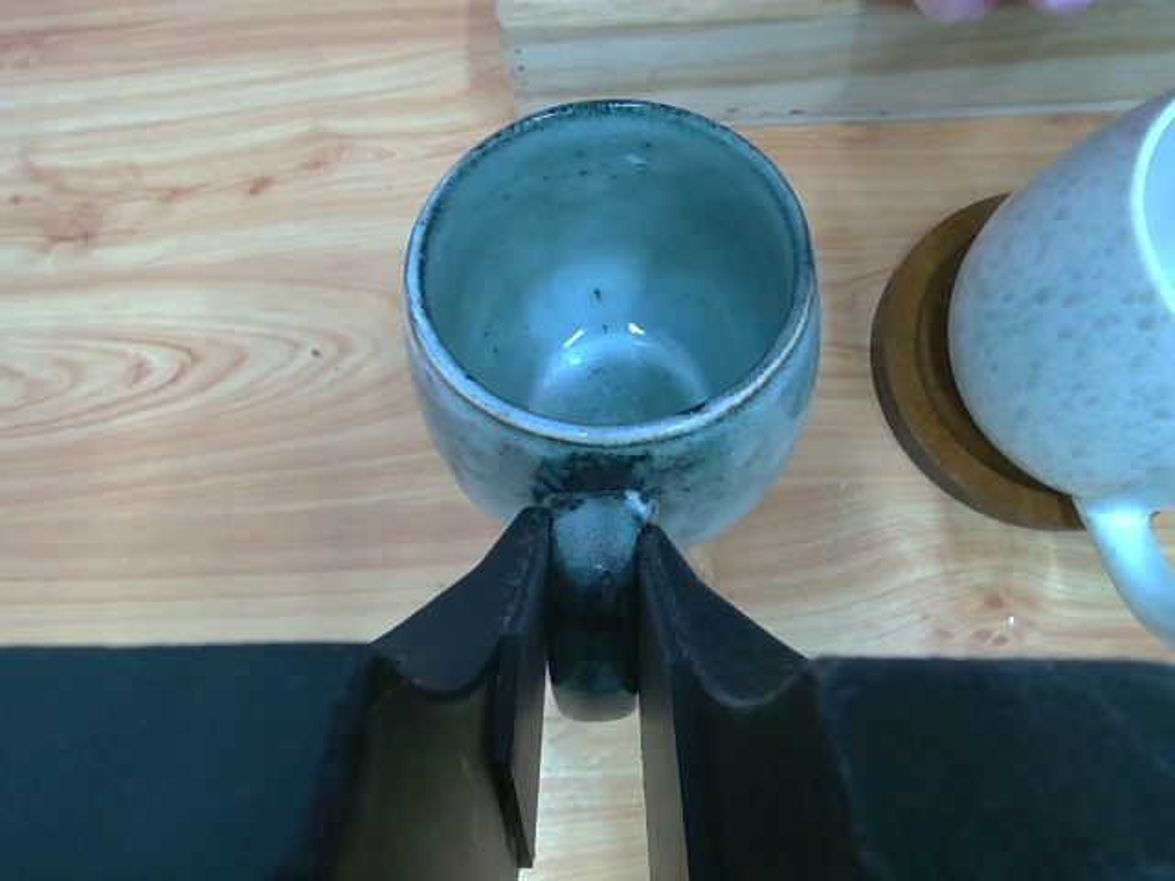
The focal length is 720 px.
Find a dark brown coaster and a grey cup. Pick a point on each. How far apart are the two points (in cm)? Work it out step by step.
Dark brown coaster: at (937, 432), depth ~ 21.6 cm
Grey cup: at (614, 307), depth ~ 19.7 cm
Offset across the image ~ 10.4 cm
Depth offset = 21.6 - 19.7 = 1.9 cm
Total distance = sqrt(offset across the image**2 + depth offset**2) = sqrt(10.4**2 + 1.9**2) = 10.6 cm
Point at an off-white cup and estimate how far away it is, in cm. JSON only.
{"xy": [1062, 307], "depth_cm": 15.3}
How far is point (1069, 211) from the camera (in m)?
0.153
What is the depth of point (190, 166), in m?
0.260
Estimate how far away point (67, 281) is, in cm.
25.3
